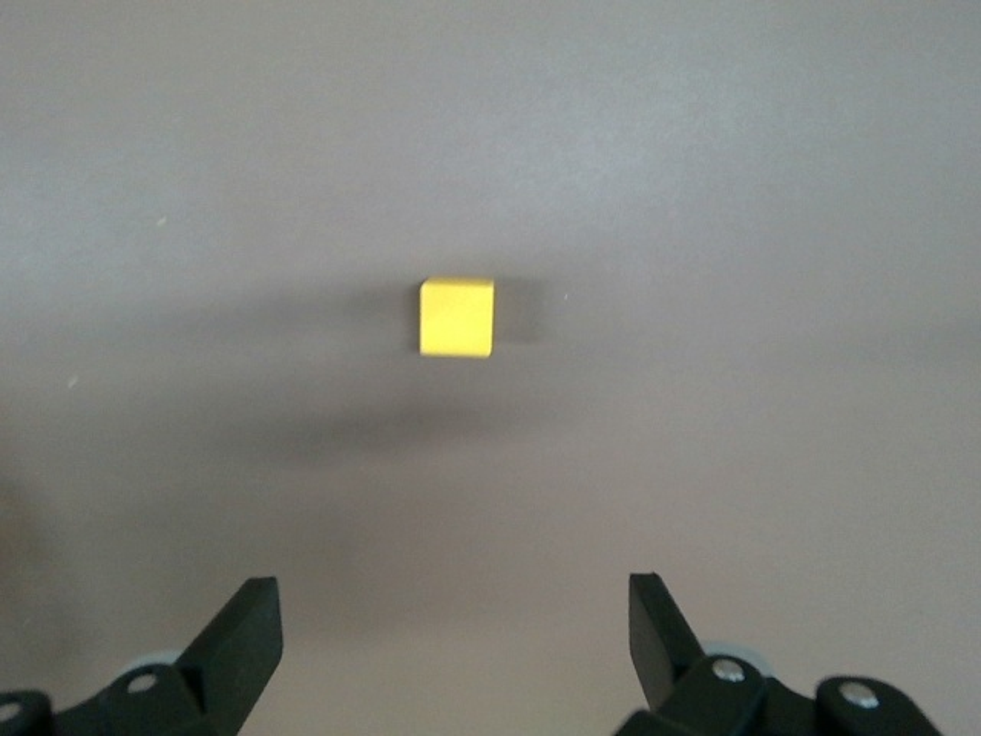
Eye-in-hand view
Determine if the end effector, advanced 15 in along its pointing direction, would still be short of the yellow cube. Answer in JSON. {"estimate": false}
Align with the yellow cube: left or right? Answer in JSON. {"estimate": "left"}
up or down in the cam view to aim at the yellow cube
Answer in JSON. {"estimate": "up"}
